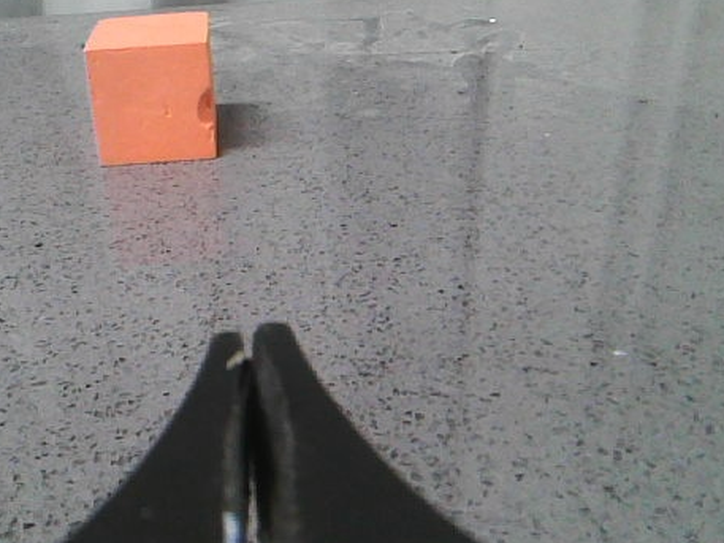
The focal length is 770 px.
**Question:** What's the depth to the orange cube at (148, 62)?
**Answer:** 37.8 centimeters

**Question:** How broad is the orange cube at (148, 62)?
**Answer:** 6.0 centimeters

